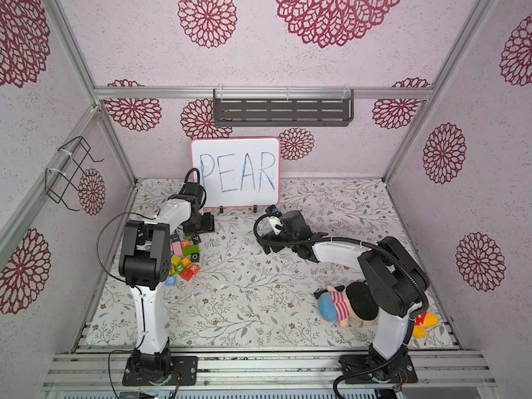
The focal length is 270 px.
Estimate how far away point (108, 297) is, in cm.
89.6
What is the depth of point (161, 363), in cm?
65.5
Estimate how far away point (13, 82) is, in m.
0.640
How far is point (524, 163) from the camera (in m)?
0.661
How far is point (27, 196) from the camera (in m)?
0.680
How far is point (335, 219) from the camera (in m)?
1.105
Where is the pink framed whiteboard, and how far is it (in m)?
(232, 173), 1.070 m
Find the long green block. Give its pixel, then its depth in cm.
(187, 251), 99.5 cm
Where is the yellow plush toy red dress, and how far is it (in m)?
(423, 320), 0.794 m
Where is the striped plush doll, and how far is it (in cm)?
(351, 304), 80.6 cm
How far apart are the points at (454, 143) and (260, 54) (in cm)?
69.8
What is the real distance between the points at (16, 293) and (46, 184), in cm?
27.5
